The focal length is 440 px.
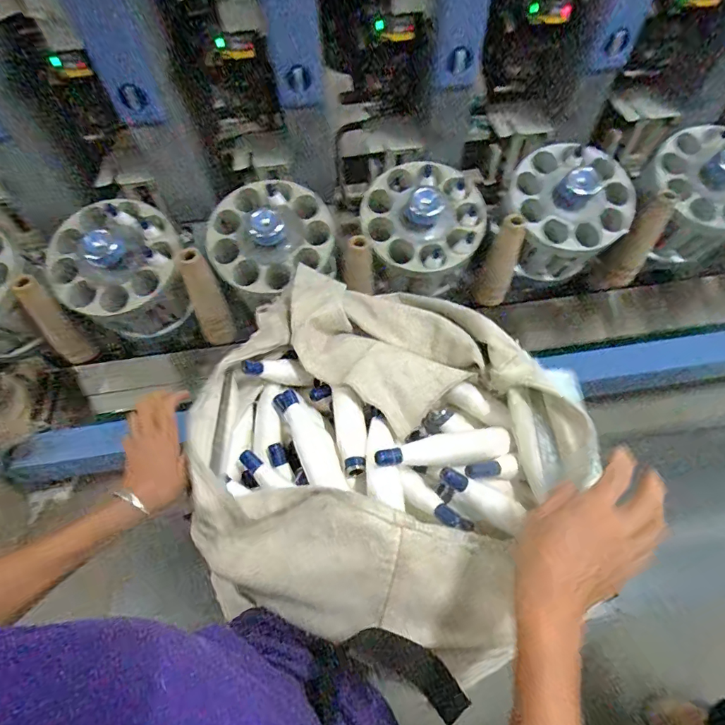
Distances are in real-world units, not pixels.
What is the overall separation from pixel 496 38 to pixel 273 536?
0.970m

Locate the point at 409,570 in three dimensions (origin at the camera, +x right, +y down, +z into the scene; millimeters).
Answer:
(45, 202, 422)

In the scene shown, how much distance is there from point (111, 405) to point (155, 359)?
193 mm

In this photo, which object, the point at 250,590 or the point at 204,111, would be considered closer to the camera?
the point at 250,590

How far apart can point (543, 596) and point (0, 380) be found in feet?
4.991

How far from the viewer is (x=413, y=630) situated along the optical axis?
0.416 metres

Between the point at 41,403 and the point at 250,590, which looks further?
the point at 41,403

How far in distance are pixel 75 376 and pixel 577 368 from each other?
5.057 feet

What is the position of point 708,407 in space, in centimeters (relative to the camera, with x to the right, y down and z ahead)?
(119.6, 15.5, 150.6)

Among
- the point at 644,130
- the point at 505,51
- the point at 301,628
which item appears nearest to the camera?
the point at 301,628

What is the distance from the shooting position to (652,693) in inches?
43.30

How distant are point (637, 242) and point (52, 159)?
123.4cm

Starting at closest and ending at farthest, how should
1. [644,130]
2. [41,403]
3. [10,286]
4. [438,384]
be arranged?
1. [438,384]
2. [10,286]
3. [644,130]
4. [41,403]

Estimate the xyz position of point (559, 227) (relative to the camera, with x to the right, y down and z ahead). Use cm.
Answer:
(39.3, -26.9, 86.9)

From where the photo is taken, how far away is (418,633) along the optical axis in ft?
1.362

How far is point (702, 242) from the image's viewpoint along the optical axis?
913 millimetres

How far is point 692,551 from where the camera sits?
1.300 meters

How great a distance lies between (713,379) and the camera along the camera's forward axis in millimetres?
1450

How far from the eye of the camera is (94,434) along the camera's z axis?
121.0cm

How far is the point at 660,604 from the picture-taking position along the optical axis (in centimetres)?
128.0

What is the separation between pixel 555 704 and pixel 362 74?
1.036 m

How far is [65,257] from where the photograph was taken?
82.1 cm

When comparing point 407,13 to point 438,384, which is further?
point 407,13
